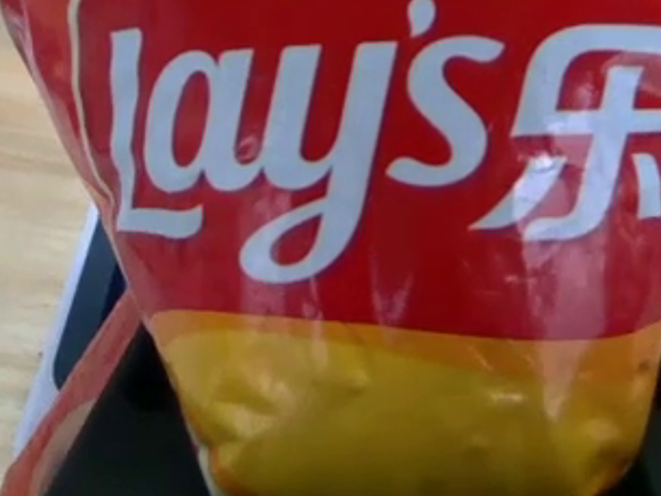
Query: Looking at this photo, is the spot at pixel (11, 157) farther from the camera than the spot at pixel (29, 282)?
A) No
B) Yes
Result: B)
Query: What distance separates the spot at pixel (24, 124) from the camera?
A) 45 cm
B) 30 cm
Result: B)
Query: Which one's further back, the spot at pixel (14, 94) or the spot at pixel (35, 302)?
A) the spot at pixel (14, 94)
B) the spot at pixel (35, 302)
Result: A)
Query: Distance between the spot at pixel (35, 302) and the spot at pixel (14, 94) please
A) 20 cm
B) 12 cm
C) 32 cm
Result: B)
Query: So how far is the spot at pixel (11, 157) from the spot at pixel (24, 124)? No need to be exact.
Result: 2 cm.
